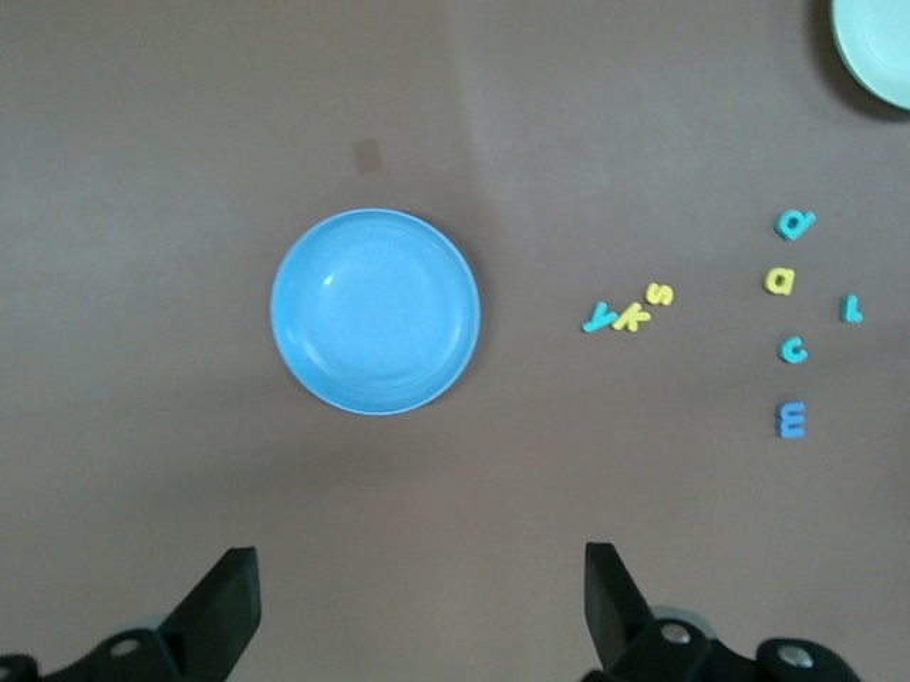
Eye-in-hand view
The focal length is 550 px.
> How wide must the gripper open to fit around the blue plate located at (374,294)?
19.7 cm
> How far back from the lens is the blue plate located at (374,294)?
53.8 cm
